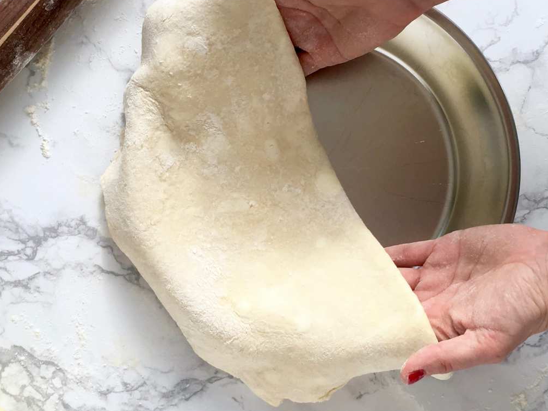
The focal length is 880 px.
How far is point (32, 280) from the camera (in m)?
0.707
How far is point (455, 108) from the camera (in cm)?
69.9
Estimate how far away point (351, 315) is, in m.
0.625
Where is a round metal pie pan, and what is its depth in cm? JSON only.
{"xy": [419, 134], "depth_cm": 70.5}
